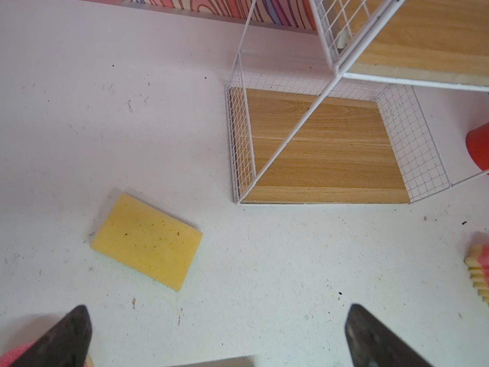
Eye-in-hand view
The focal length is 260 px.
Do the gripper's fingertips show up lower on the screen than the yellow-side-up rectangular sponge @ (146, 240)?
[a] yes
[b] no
a

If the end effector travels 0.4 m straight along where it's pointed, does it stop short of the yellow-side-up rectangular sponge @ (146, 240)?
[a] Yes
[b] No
b

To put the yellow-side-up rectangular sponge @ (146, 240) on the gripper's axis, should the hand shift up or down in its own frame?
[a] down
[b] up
a

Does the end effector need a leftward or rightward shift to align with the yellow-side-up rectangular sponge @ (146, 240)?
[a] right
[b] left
b

